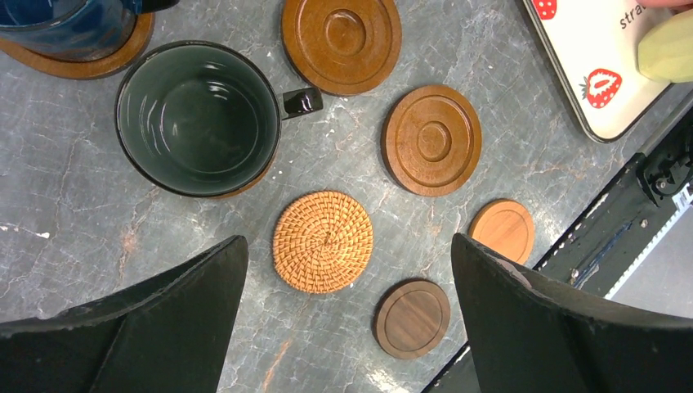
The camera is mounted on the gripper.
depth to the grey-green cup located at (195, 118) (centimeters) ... 27.9
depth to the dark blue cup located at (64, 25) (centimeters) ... 18.3
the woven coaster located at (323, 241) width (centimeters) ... 9.7
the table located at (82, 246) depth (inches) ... 10.9
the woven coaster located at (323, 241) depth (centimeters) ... 33.2
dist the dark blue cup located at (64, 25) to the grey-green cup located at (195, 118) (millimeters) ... 103
